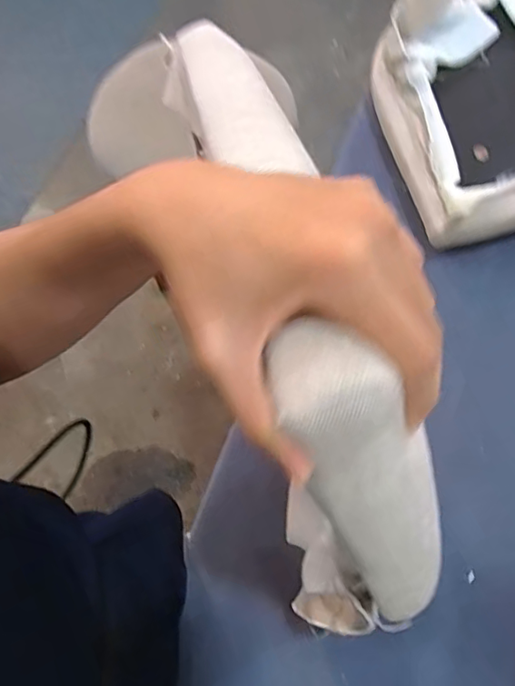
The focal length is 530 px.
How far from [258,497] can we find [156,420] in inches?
35.06

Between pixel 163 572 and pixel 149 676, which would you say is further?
pixel 163 572

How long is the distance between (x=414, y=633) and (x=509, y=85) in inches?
33.04

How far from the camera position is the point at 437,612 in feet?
2.004

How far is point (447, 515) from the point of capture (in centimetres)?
65.2

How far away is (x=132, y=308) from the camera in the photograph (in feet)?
5.509

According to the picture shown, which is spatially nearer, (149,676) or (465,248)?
(149,676)

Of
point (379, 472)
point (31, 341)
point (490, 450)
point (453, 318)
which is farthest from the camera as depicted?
point (453, 318)

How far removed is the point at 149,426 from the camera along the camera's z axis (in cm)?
152.3

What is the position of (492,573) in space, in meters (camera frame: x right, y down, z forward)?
(0.294, 0.289, 0.620)

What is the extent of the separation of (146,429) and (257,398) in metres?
1.372

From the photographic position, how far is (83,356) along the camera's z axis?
1.667 metres

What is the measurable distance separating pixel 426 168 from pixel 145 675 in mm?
735

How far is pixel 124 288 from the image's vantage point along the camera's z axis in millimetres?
297

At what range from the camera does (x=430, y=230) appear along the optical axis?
0.755 m

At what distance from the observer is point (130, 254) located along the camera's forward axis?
0.262 metres

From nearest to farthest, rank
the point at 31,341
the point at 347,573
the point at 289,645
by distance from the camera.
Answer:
the point at 31,341
the point at 347,573
the point at 289,645

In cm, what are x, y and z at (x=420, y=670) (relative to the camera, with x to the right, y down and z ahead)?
(19.4, 39.2, 59.2)

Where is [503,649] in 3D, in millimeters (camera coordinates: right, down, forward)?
(296, 369, 589)

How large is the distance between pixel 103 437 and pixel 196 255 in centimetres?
140.5

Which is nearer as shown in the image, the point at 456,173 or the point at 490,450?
the point at 490,450

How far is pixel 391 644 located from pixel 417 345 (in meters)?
0.560

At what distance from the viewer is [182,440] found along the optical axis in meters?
1.503
